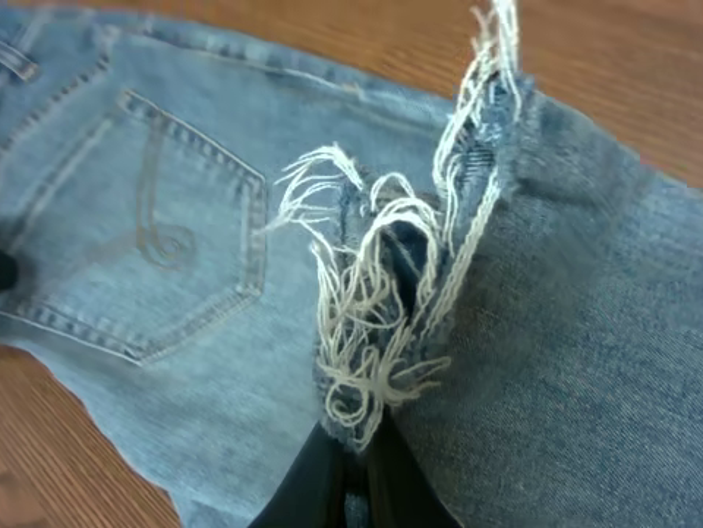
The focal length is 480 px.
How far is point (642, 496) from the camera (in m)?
0.17
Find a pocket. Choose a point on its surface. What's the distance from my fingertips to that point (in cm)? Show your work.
Where the fingertips would meet: pixel (353, 436), depth ≈ 9.5 cm
Pocket: pixel (135, 241), depth ≈ 24.6 cm
Ahead = object depth − fingertip depth = 24.6 − 9.5 = 15.1 cm
Right of the fingertips ≈ -11.4 cm
Down from the fingertips ≈ -4.6 cm
Distance = √(ahead² + right² + down²) = √(15.1² + (-11.4)² + (-4.6)²) = 19.5 cm
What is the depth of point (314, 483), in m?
0.06
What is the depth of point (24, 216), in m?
0.26
